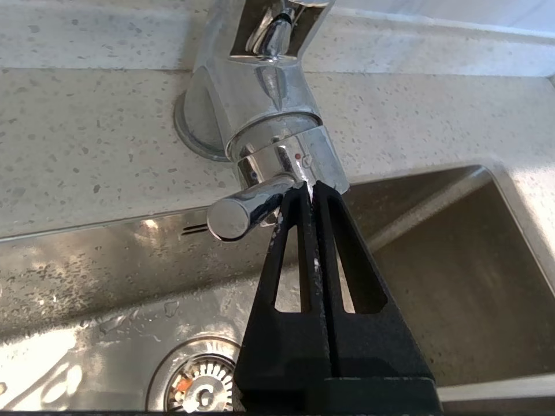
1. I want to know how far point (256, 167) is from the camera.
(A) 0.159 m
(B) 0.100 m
(A)
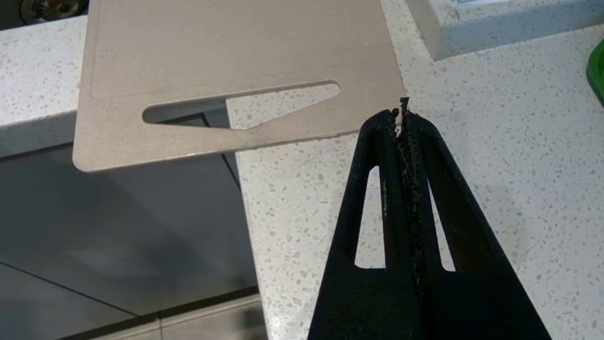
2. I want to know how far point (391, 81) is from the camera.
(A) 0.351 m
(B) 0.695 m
(A)
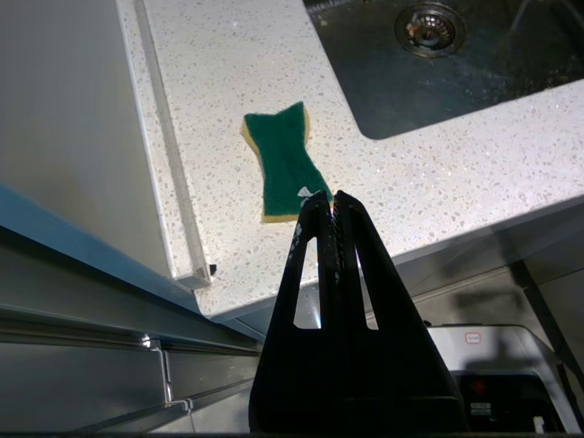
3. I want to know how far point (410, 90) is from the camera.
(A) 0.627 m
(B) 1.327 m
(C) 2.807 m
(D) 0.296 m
(A)
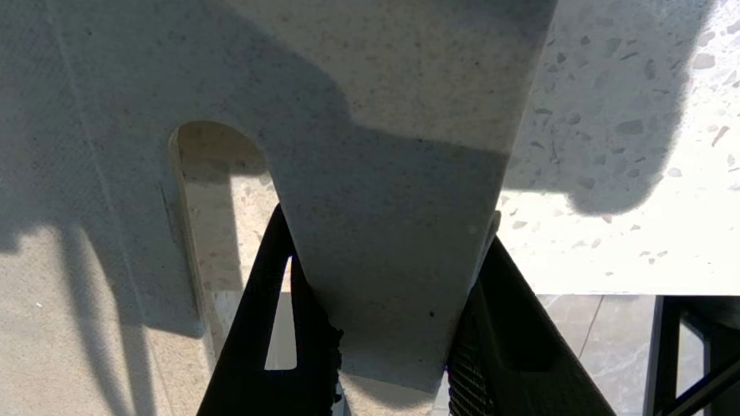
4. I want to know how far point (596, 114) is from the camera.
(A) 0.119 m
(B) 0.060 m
(A)
